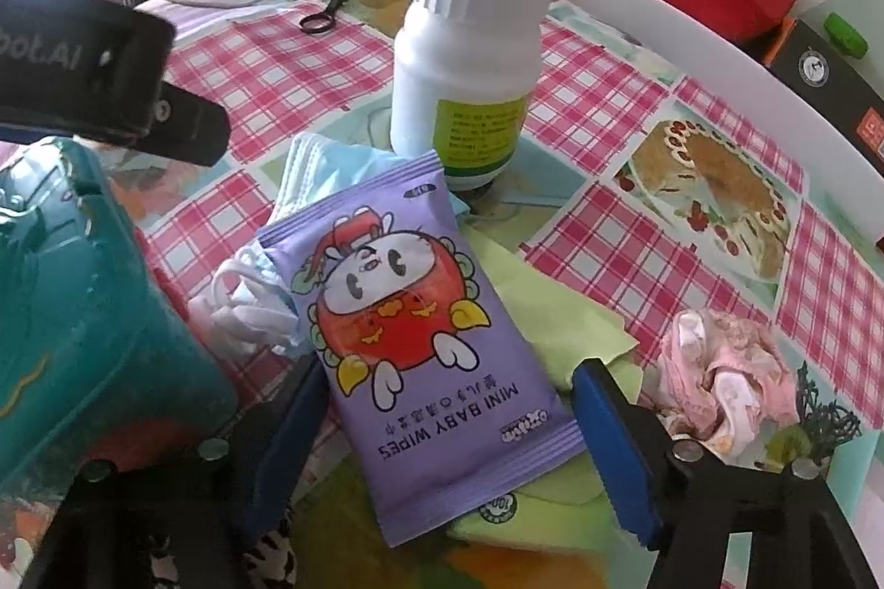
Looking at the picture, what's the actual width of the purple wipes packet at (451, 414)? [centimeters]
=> 5.1 centimeters
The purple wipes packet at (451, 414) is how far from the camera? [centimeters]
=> 10.7 centimeters
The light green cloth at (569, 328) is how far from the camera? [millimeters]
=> 141 millimeters
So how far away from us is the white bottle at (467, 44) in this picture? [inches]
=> 5.3 inches
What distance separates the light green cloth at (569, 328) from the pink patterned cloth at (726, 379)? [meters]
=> 0.067 meters
